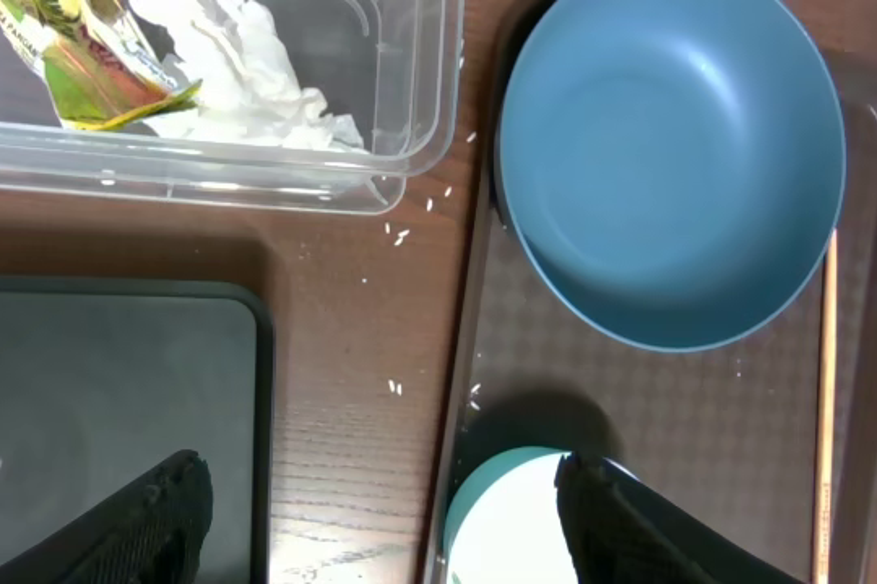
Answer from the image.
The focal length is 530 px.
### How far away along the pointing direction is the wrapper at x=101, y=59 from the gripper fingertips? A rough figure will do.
16 cm

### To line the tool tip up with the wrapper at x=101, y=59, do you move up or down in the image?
Up

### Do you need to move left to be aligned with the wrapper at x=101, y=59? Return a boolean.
True

